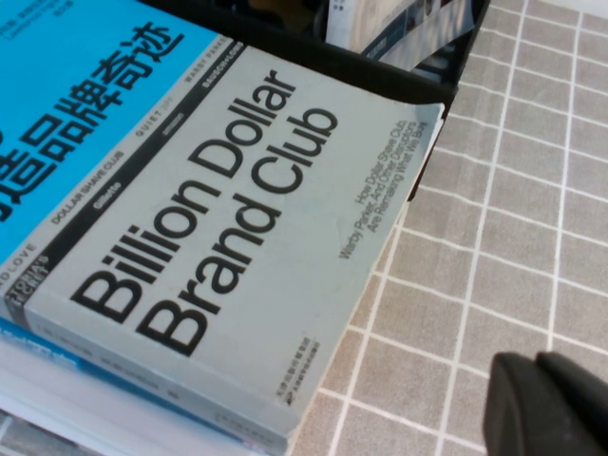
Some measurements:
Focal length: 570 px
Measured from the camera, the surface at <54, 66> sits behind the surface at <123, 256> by 0.057 m.
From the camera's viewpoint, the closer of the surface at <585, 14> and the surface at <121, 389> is the surface at <121, 389>.
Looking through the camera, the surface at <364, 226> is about 0.248 m away.
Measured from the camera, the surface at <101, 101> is 0.272 m away.
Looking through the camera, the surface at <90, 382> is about 0.229 m away.
